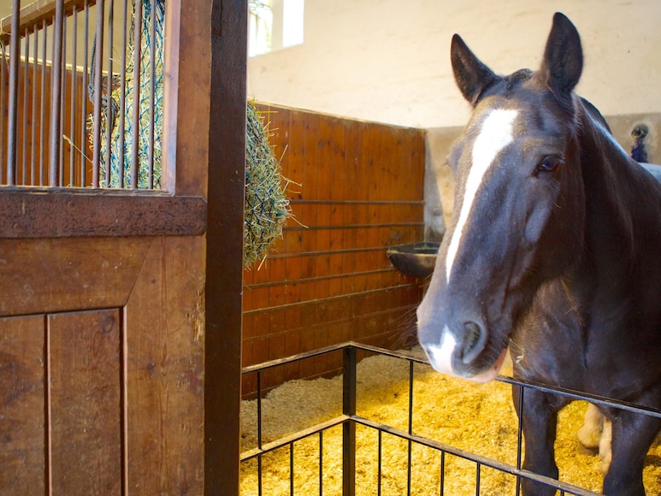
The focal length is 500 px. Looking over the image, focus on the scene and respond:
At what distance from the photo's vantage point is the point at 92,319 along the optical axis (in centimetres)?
78

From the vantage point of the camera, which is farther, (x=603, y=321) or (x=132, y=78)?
(x=603, y=321)

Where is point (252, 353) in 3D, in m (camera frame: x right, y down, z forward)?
(-0.51, 0.69, 3.30)

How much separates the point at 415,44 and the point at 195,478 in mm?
5089

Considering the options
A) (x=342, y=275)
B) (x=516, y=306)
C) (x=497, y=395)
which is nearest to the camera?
(x=516, y=306)

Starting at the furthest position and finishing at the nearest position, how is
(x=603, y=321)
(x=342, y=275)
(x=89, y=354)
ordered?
(x=342, y=275) > (x=603, y=321) > (x=89, y=354)

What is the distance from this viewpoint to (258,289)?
333 centimetres

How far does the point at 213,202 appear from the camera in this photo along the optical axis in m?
0.93

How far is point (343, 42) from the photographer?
590cm

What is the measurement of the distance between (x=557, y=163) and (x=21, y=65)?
225 centimetres

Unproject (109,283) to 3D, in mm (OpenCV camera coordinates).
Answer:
(-345, 55, 789)

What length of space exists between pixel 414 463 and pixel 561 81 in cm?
202

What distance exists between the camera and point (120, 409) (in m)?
0.82

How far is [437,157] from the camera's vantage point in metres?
4.68

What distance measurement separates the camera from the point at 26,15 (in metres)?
1.29

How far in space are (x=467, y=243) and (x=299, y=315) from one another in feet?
8.83

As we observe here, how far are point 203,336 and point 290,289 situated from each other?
106 inches

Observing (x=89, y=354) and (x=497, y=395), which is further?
(x=497, y=395)

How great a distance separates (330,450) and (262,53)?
590 cm

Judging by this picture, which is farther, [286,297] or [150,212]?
[286,297]

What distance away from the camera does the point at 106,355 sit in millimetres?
803

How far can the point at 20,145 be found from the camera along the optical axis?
228 centimetres

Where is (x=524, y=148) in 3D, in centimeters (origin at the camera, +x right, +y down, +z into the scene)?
(42, -21, 108)
